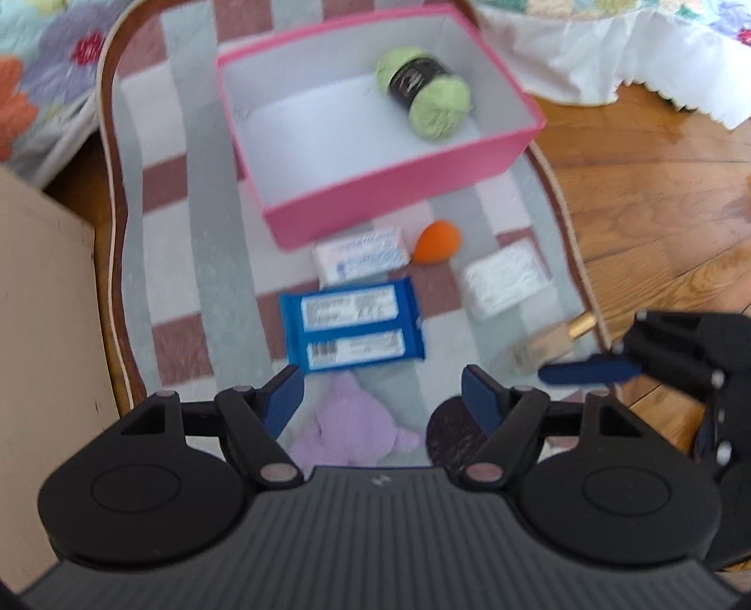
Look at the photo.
**Of the white paper-wrapped bar and the white packet located at (507,277), how many sit further left in the photo than the white packet located at (507,277): none or one?**
one

**Split the photo with one vertical cut so the white paper-wrapped bar and the white packet located at (507,277) land in different parts: is the white packet located at (507,277) in the left or right part?**
right

